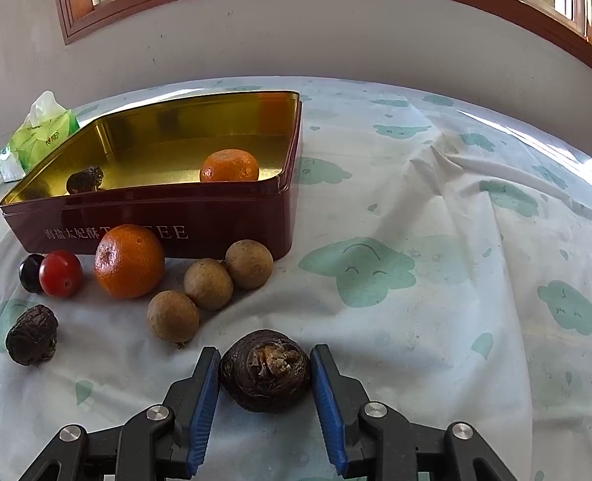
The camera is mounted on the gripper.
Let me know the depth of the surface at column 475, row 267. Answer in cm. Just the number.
15.8
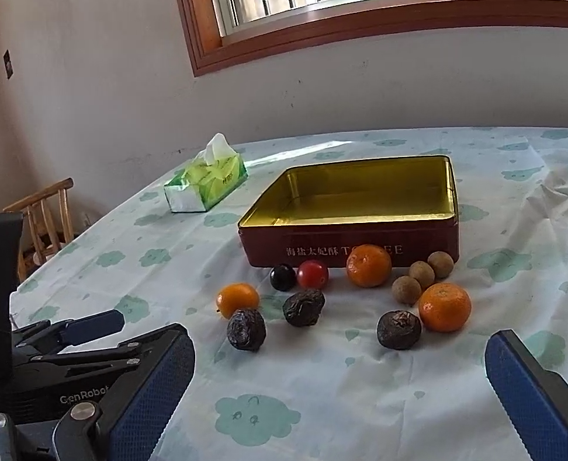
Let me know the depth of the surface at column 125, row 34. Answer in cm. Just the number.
112.4
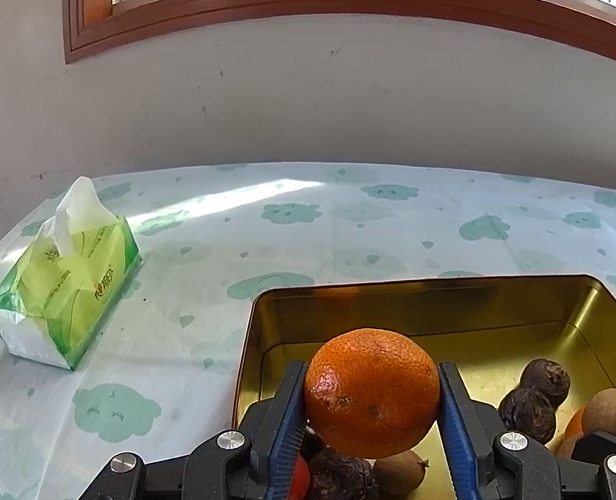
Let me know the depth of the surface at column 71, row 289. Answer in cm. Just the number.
23.3
